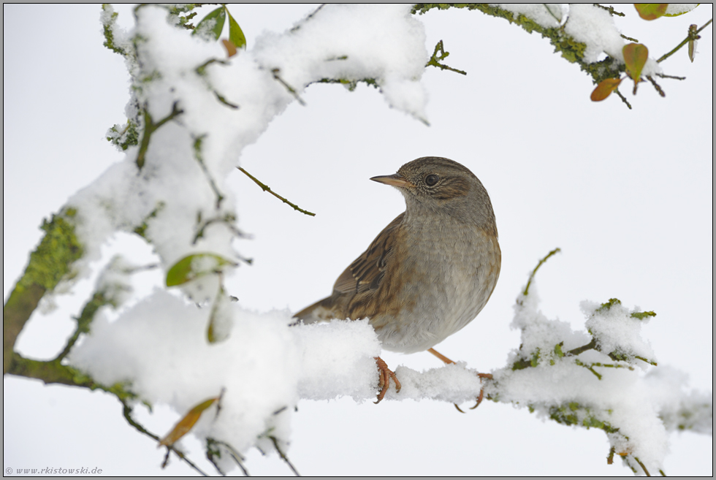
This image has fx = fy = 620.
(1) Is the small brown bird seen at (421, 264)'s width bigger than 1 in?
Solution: yes
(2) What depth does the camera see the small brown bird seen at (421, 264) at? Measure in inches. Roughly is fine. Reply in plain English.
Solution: The photo places the small brown bird seen at (421, 264) at a depth of 10 in.
